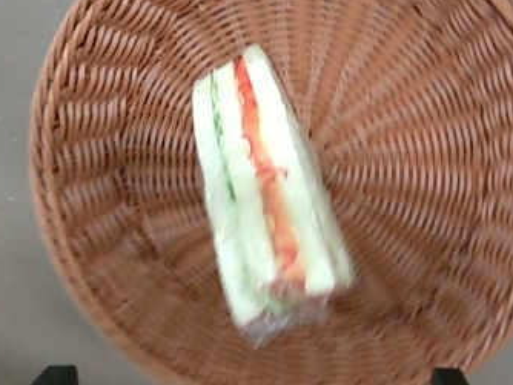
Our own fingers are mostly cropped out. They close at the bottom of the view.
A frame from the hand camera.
<question>Is the sandwich at column 266, row 194 within 5 cm of the gripper's line of approach?</question>
<answer>Yes.</answer>
<question>How far does the arm still need to advance before the fingertips are even with the sandwich at column 266, row 194? Give it in cm.</question>
<answer>12.1 cm.</answer>
